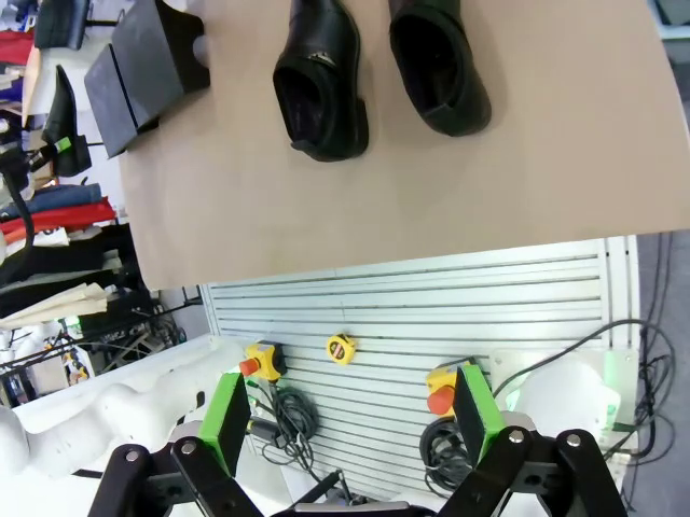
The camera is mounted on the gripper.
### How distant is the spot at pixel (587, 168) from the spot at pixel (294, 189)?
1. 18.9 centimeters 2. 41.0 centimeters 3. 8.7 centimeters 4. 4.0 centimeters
2

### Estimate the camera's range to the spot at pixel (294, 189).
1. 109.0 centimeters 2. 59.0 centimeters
2

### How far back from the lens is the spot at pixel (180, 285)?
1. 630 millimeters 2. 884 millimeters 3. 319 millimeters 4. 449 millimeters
2

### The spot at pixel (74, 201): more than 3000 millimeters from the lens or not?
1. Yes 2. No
2

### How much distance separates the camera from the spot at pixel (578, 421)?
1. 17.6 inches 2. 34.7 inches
1

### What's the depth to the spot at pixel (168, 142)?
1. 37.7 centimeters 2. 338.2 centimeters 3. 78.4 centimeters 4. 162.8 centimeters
3

